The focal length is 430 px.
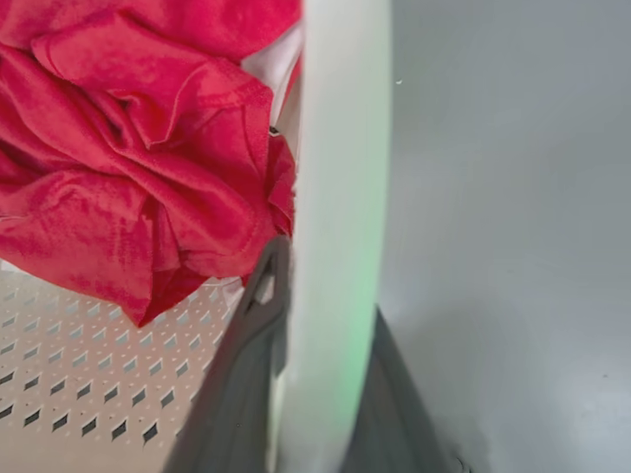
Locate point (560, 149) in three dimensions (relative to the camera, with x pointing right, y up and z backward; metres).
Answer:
(0.157, 0.056, -0.278)

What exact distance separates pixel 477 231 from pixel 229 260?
19.2cm

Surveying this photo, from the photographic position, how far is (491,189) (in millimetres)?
296

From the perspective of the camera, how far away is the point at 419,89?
276 mm

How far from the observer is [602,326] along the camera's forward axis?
0.325 meters

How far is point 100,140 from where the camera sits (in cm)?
17.0

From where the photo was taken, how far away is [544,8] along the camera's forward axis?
249 millimetres

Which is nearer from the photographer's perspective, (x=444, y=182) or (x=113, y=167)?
(x=113, y=167)

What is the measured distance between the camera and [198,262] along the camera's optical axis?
0.660 ft

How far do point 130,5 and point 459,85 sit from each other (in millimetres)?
198

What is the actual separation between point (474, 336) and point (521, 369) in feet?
0.160

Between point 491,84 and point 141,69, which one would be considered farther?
point 491,84

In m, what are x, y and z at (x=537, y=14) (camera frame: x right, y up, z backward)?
(0.130, 0.131, -0.251)

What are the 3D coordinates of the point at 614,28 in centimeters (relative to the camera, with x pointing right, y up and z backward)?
(17.4, 12.1, -24.8)

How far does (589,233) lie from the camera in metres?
0.298

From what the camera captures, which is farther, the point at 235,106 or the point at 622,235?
the point at 622,235

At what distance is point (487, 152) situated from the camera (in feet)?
0.937

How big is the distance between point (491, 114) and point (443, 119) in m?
0.030

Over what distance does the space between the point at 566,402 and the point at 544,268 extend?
12.8cm

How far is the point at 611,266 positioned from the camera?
0.306 m

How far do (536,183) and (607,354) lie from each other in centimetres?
15.4
